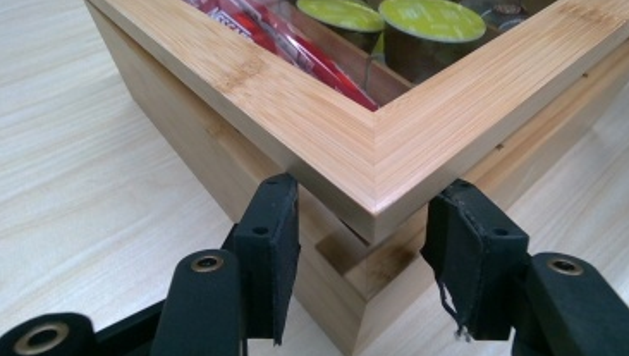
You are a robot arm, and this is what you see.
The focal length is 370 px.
<question>How much farther from the camera is the spot at pixel (514,159) than the spot at pixel (483,131), in centimetres? No need to be exact.</question>
<answer>3 cm</answer>
<question>Which of the spot at pixel (234,145) and the spot at pixel (475,69) is the camera farther from?</question>
<answer>The spot at pixel (234,145)</answer>
<question>How much distance separates the camera from the spot at pixel (323,90), in centimetres? No need to be exact.</question>
<answer>10 cm</answer>
